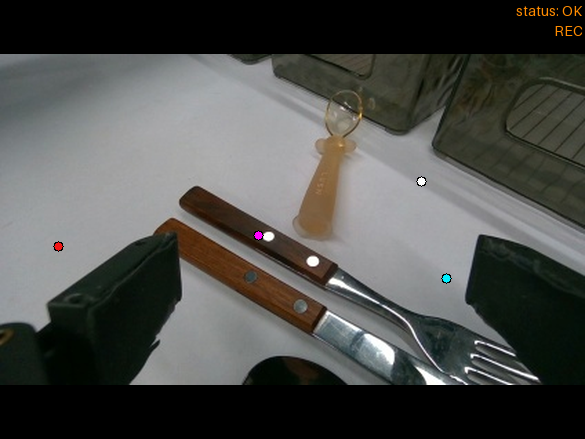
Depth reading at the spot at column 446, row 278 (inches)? 5.7 inches
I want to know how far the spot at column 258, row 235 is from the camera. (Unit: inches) 6.0 inches
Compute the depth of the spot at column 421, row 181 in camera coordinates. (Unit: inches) 7.4 inches
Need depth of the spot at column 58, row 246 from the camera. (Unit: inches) 6.6 inches
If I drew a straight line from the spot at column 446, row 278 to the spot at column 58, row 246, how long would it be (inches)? 8.1 inches
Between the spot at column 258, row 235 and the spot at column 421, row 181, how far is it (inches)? 4.3 inches
